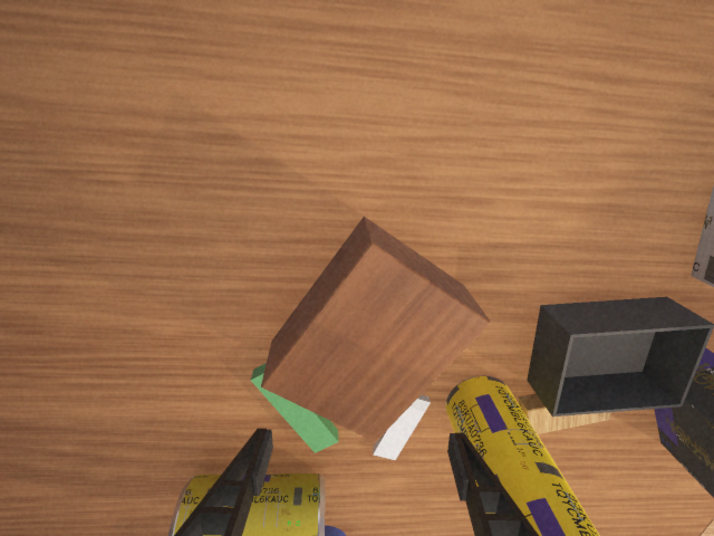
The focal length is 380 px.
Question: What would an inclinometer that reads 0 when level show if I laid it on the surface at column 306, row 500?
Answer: 83°.

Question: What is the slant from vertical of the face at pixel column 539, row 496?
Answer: 0°.

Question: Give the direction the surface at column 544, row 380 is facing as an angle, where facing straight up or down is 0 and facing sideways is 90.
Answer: 90°.

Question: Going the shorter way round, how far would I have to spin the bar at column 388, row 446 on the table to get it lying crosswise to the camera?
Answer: 68°.

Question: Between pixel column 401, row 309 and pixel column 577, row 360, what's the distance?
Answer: 178 mm.

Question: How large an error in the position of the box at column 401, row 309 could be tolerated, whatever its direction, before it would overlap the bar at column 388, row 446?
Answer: 25 mm.

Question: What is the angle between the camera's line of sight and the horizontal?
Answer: 66°.

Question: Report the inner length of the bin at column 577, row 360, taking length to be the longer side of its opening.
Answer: 92 mm.

